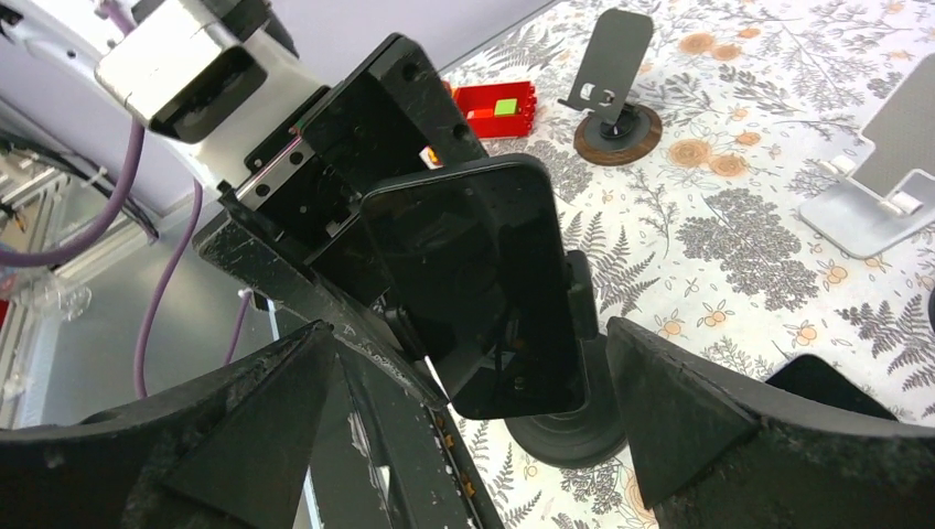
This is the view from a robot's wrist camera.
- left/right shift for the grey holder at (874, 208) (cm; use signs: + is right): 32.4
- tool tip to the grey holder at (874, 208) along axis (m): 0.199
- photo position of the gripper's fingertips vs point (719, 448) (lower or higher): higher
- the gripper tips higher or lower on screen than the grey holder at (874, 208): lower
